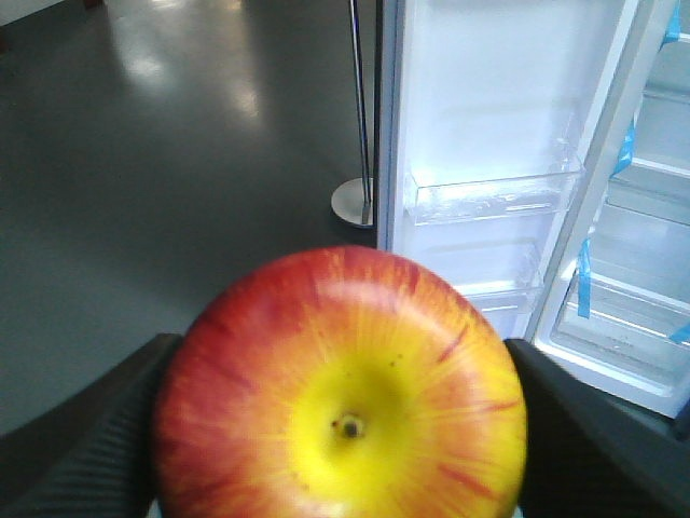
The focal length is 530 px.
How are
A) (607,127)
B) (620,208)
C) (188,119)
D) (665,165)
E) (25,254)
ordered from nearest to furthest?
(607,127) < (665,165) < (620,208) < (25,254) < (188,119)

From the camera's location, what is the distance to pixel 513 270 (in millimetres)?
1074

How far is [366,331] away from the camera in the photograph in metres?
0.10

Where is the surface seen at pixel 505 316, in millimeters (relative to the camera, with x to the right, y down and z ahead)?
(362, 163, 1191)

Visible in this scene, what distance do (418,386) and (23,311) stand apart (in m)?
1.88

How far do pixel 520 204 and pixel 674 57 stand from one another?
0.63 m

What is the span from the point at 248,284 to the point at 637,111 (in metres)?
1.31

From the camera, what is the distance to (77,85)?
275.7cm

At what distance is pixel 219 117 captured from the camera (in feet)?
8.11

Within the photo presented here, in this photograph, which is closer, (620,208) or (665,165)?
(665,165)

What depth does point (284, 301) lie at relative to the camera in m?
0.10

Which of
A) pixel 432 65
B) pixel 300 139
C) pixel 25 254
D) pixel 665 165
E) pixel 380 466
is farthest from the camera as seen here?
pixel 300 139

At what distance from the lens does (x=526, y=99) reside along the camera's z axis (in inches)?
32.10

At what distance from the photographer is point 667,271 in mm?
1271

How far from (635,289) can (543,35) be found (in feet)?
2.25

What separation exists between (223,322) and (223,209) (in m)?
1.94

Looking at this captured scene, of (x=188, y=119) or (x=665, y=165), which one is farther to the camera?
(x=188, y=119)

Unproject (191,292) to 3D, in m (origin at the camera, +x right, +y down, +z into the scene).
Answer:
(-0.480, 0.156, 1.691)

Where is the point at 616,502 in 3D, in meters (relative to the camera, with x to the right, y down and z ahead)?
(0.037, 0.035, 0.073)

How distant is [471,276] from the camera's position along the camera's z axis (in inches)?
42.36

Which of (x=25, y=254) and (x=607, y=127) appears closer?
(x=607, y=127)

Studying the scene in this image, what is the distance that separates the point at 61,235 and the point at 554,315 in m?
1.65

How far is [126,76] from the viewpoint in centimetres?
281.6
